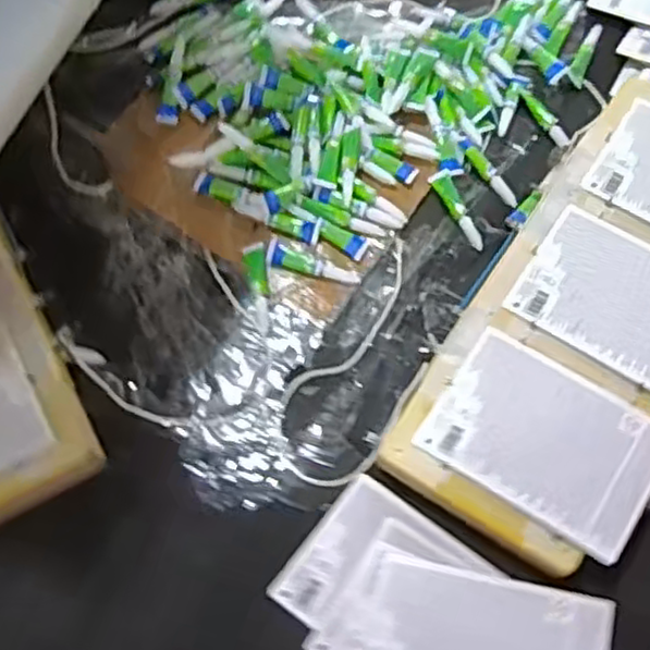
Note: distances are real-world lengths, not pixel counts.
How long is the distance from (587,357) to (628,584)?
0.175m

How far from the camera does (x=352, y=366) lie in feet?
2.048

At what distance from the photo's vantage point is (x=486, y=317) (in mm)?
591

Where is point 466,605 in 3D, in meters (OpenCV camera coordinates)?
(0.103, 0.205, 0.529)

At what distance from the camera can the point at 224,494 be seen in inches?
22.98

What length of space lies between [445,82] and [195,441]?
0.400 m

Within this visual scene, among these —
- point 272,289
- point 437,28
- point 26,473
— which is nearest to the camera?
point 26,473

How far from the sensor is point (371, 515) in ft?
1.882

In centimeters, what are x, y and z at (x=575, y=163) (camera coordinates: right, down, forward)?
(21.8, -14.0, 64.6)

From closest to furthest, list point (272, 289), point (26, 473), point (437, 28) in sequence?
point (26, 473) < point (272, 289) < point (437, 28)

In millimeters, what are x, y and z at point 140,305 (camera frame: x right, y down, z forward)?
(-154, -15, 661)

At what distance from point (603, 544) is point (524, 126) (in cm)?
39.5

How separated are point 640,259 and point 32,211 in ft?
1.742

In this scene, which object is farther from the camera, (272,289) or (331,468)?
(272,289)

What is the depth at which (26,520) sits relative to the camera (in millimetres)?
584

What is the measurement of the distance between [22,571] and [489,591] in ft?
1.138

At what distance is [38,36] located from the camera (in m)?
0.596

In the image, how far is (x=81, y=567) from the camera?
0.577 m

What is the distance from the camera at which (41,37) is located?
0.598 meters

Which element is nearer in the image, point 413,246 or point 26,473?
point 26,473

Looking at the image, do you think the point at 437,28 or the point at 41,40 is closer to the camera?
the point at 41,40

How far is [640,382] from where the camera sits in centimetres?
56.2

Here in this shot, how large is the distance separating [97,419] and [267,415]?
0.133 metres
